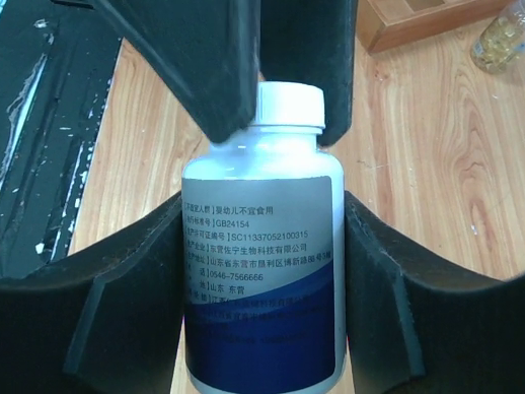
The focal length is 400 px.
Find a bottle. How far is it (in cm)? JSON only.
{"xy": [263, 198], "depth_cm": 10.0}
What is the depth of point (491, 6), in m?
0.470
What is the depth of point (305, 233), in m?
0.103
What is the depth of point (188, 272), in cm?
11.2
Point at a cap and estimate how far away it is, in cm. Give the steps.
Position in the image: (285, 104)
Opposite edges: (288, 125), (290, 82)
Size in the image = √((290 - 288)² + (125 - 82)²) = 43 px
Real size ≈ 1.2 cm
Depth = focal length × real size / size in the image = 400 × 1.2 / 43 = 11.2 cm
